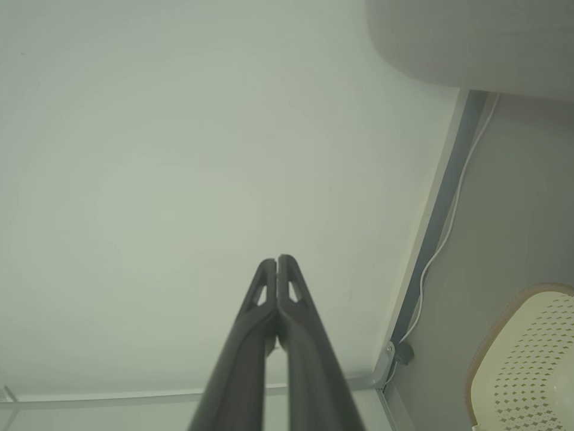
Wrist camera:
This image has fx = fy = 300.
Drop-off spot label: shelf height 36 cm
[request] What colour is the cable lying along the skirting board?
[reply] White
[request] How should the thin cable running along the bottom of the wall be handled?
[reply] Gently, without yanking it
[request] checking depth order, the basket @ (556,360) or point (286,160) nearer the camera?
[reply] The basket @ (556,360) sits closer.
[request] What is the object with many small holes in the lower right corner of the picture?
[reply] A plastic basket
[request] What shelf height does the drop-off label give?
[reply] The label gives a shelf height of 36 cm.
